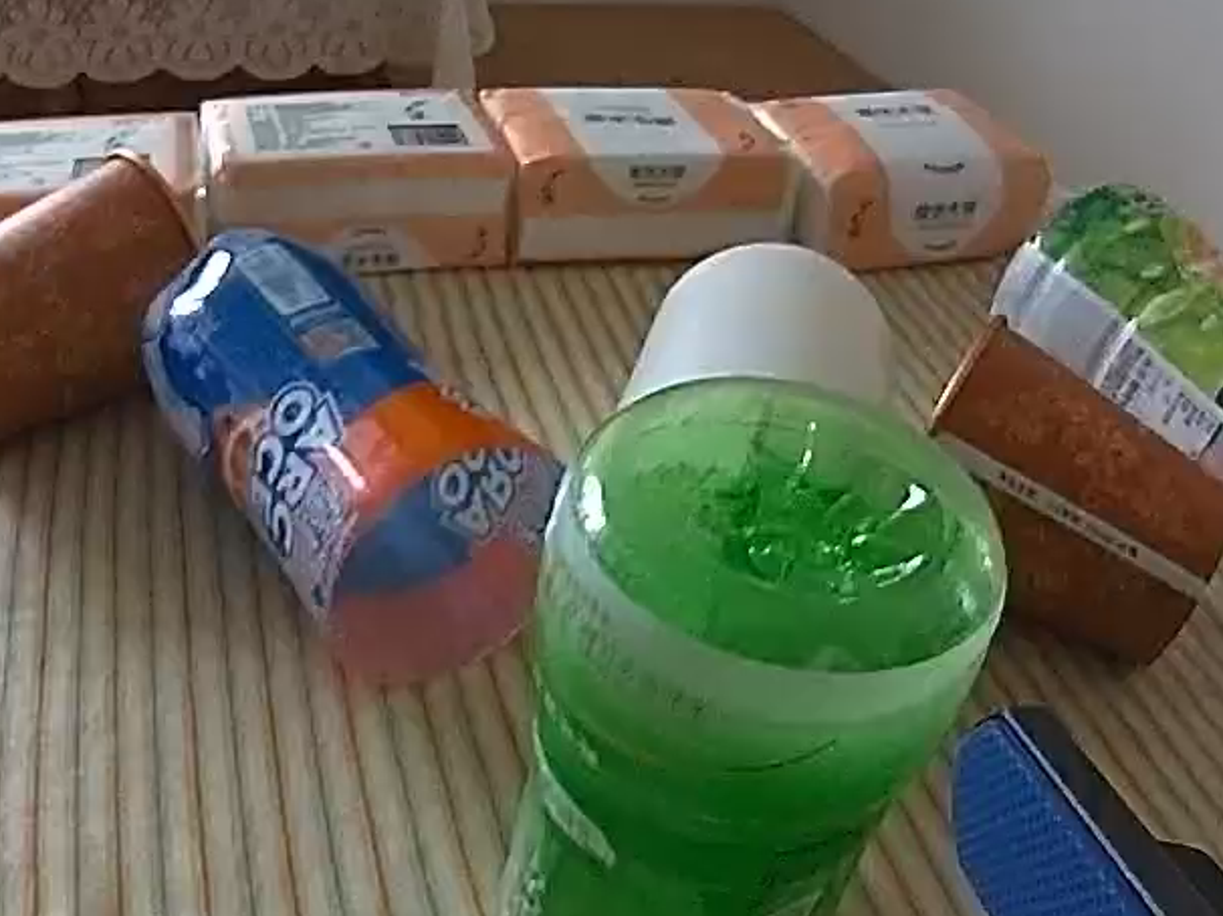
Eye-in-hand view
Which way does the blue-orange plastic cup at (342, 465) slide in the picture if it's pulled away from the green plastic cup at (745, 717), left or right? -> left
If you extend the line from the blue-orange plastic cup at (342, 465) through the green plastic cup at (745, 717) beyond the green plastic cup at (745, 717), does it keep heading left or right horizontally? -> right
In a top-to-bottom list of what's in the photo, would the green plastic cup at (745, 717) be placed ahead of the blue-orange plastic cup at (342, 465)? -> no
